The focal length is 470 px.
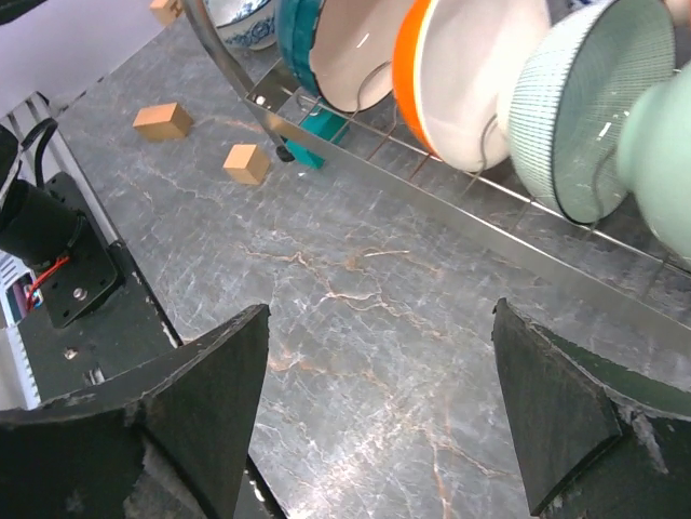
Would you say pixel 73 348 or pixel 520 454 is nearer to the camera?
pixel 520 454

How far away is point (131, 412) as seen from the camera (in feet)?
0.236

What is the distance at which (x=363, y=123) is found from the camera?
1.349 feet

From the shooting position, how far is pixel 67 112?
2.017 ft

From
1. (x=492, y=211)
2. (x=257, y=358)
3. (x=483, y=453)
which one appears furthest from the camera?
(x=492, y=211)

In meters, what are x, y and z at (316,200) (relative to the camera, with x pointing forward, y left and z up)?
(0.389, 0.023, 0.048)

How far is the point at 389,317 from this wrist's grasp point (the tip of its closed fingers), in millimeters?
169

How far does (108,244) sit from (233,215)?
0.444ft

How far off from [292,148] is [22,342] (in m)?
0.295

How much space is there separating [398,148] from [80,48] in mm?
524

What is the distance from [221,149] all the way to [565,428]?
43.6 cm

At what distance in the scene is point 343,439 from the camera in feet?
0.950

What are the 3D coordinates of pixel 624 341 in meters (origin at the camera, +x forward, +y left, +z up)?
(0.252, -0.159, -0.047)

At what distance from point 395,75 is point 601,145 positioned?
0.113 m

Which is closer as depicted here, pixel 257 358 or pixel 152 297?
pixel 257 358

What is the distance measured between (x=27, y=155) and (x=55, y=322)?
24.5cm

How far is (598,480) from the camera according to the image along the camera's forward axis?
0.238ft

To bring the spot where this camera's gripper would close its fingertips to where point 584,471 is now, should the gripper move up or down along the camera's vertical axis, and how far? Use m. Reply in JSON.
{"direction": "down", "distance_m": 0.020}

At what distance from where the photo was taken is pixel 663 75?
221mm

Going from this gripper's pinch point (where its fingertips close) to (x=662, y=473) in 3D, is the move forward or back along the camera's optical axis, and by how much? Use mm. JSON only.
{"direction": "back", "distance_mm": 93}

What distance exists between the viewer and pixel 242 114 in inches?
18.92

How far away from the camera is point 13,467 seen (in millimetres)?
54

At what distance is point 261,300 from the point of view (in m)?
0.363

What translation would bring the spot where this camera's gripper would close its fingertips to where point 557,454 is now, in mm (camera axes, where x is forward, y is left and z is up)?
(-58, -32, -22)

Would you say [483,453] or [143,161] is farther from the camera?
[143,161]

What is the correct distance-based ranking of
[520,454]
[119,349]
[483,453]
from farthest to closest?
[119,349] > [483,453] > [520,454]

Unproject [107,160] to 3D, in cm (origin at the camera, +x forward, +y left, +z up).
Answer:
(53.2, 25.8, 10.8)
